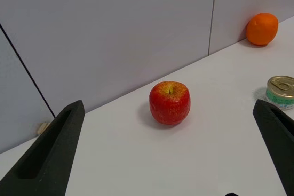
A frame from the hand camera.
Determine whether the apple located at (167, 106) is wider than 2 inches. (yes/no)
yes

